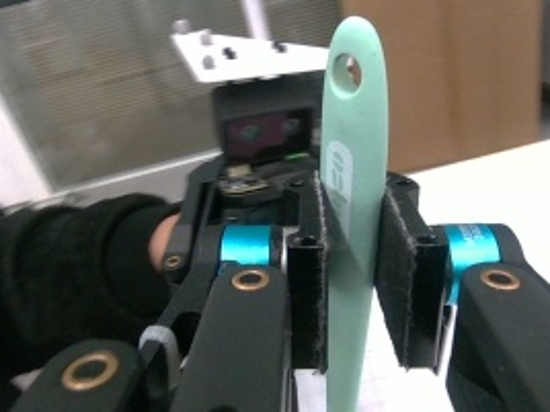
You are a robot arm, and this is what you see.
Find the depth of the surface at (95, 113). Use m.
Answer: 2.37
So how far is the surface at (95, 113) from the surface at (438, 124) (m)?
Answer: 1.72
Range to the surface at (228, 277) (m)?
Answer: 0.07
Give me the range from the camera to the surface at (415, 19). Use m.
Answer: 1.70
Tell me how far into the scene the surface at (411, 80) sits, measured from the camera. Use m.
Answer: 1.80
